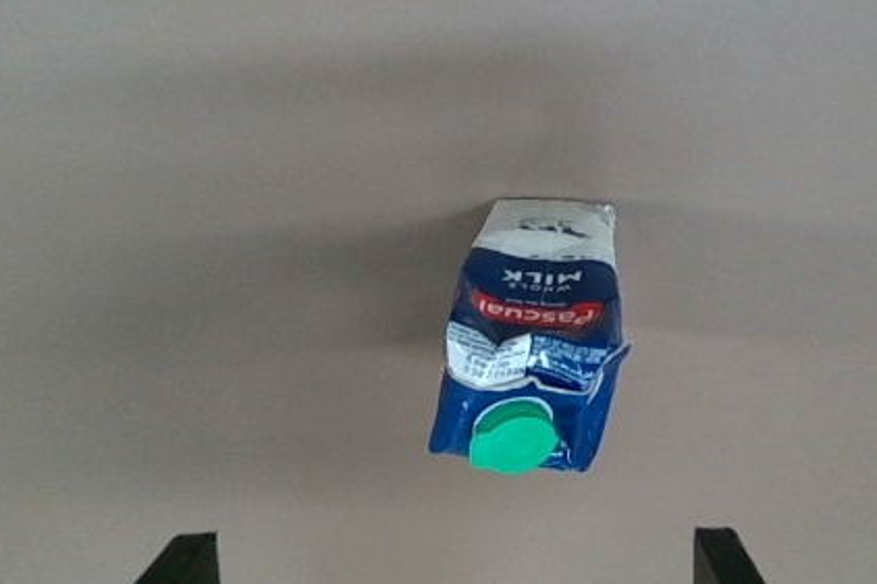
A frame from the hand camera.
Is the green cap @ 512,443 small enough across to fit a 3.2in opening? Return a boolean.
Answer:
True
